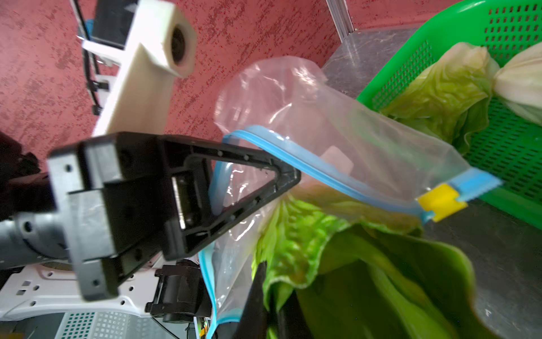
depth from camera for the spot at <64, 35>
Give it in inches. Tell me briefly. 14.5 inches.
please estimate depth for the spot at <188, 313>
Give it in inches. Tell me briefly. About 12.2 inches.
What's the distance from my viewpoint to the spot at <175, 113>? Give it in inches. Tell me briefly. 20.3 inches, roughly.
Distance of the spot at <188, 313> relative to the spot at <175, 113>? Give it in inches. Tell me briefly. Looks like 16.9 inches.
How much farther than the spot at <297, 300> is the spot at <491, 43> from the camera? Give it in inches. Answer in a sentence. The spot at <491, 43> is farther by 8.9 inches.
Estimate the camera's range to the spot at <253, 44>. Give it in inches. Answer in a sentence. I'd say 21.2 inches.
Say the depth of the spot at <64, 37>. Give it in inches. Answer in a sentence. The camera is 14.6 inches from the spot at <64, 37>.
